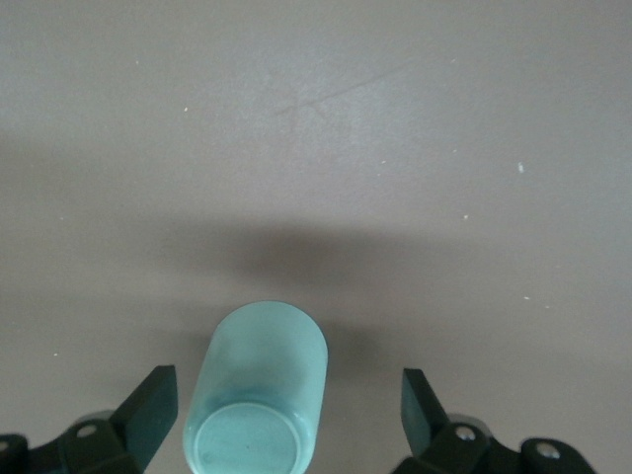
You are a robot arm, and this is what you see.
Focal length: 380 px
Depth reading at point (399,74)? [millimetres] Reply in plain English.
By my estimate, point (399,74) is 214 millimetres from the camera.
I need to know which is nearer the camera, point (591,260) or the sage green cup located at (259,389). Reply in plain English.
Comparing point (591,260) and the sage green cup located at (259,389), the smaller distance from the camera belongs to the sage green cup located at (259,389).
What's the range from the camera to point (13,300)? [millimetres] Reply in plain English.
Point (13,300) has a depth from the camera of 233 millimetres.
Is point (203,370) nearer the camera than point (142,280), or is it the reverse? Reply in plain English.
For point (203,370) versus point (142,280), closer to the camera is point (203,370).
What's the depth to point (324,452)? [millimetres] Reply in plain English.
The z-distance from the camera to point (324,452) is 248 millimetres.
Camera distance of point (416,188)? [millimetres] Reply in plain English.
Seen from the camera, point (416,188) lies at a depth of 223 millimetres.
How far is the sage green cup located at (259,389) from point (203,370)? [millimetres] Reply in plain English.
As the crow flies, the sage green cup located at (259,389) to point (203,370) is 47 millimetres.
